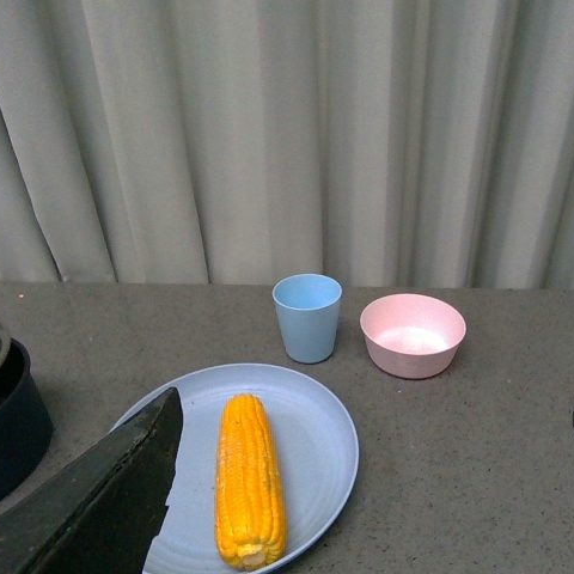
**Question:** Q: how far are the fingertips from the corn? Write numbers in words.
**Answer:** Twenty-eight centimetres

